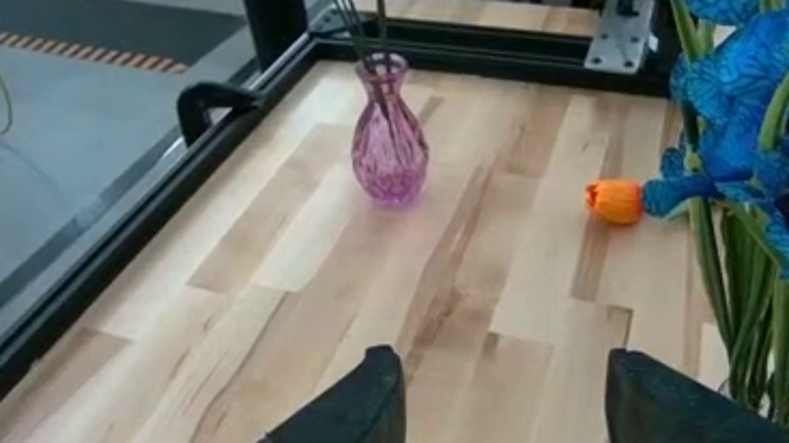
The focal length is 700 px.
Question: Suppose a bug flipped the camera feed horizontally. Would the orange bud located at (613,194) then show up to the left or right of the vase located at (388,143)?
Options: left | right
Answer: left

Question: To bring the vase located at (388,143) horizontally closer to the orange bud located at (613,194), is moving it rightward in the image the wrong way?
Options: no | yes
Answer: no

